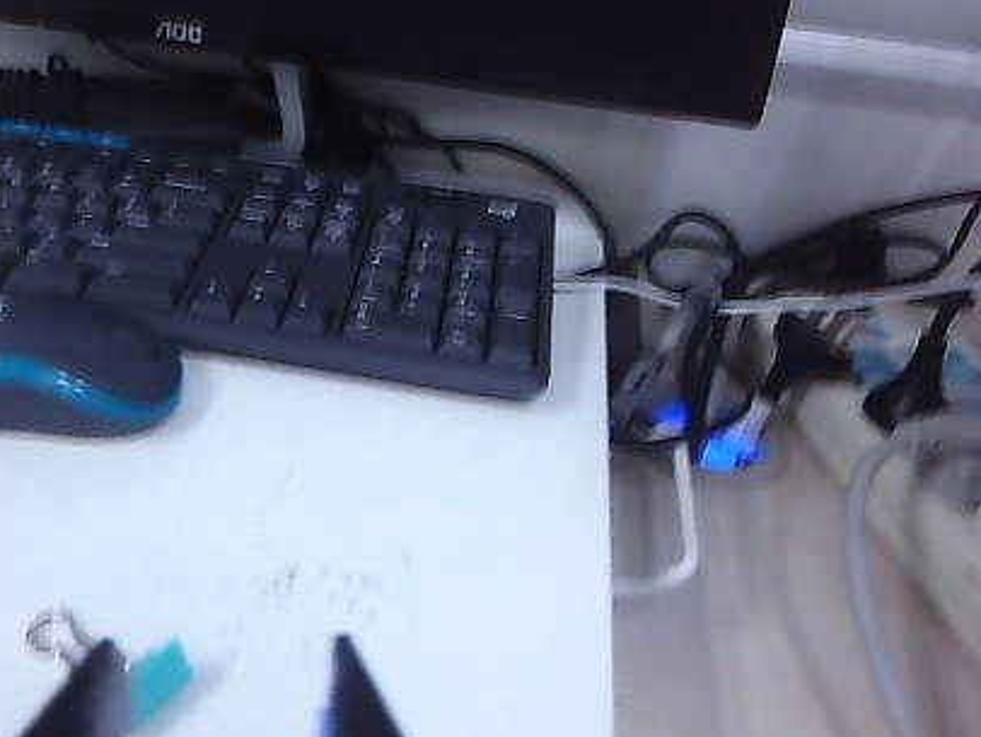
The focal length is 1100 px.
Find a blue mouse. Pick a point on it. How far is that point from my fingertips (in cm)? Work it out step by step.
Where the fingertips would meet: pixel (235, 651), depth: about 9.6 cm
Blue mouse: pixel (47, 366), depth: about 37.8 cm
Forward = object depth - fingertip depth = 37.8 - 9.6 = 28.2 cm
Right of the fingertips: about -9.1 cm
Down from the fingertips: about 1.2 cm
Total distance = sqrt(forward^2 + right^2 + down^2) = sqrt(28.2^2 + (-9.1)^2 + 1.2^2) = 29.7 cm
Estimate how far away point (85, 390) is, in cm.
38.0
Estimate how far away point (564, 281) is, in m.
0.517
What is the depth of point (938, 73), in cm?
56.8
